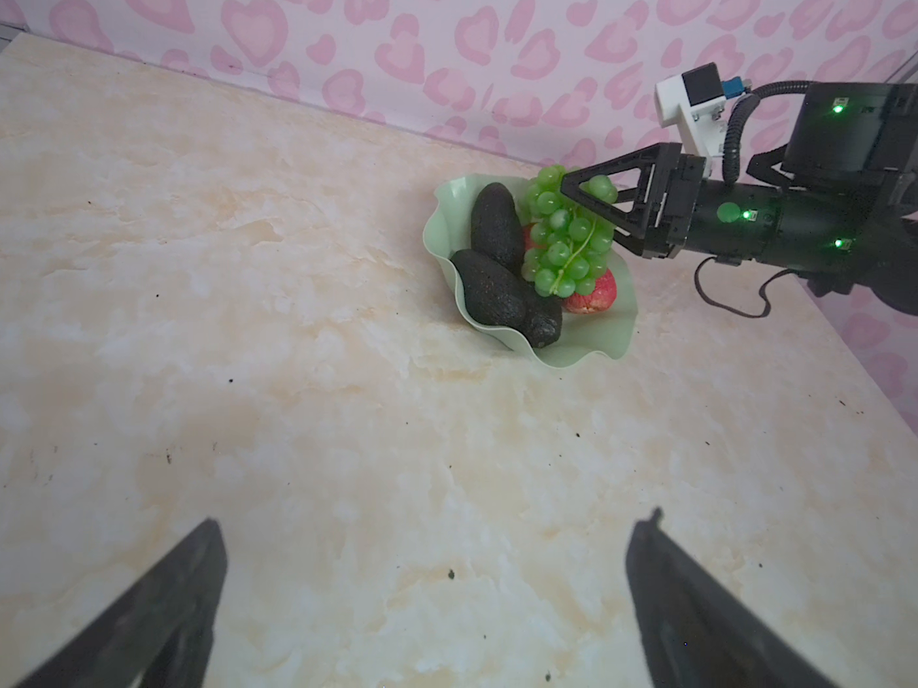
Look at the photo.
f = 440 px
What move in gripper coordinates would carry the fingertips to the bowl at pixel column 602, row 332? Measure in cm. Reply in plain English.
In the tool frame, the offset from the fingertips to the bowl at pixel column 602, row 332 is 17.6cm right, 13.1cm down and 29.7cm forward.

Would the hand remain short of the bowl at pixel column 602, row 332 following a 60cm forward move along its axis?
no

